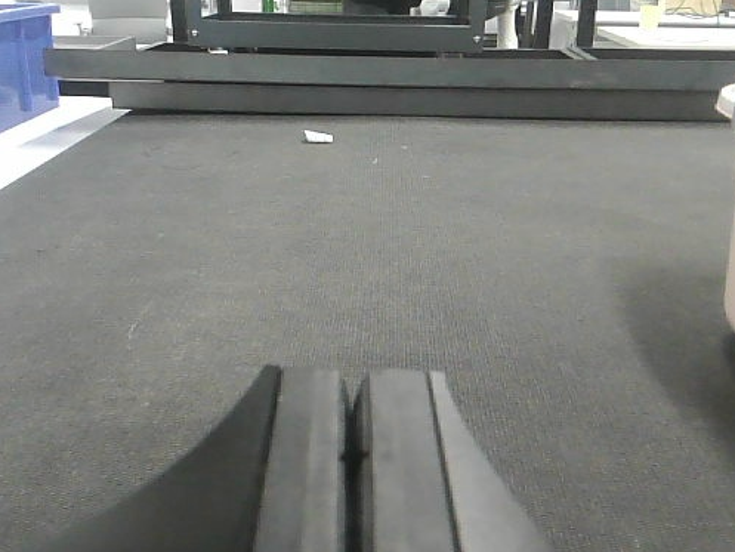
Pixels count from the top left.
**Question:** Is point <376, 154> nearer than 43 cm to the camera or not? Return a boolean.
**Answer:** False

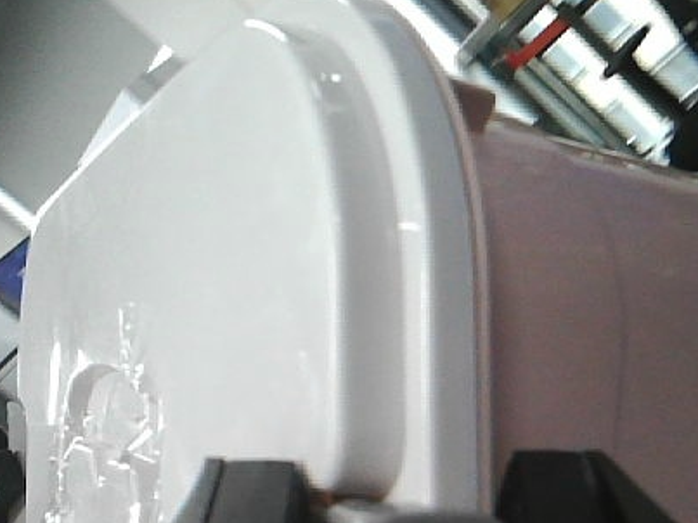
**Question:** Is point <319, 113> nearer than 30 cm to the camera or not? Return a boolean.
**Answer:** True

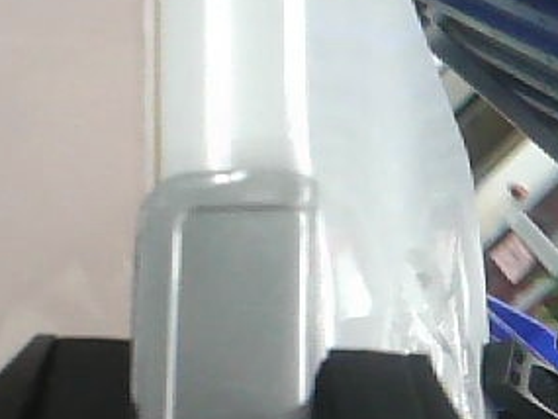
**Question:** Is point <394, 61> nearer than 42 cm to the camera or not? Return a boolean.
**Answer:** True

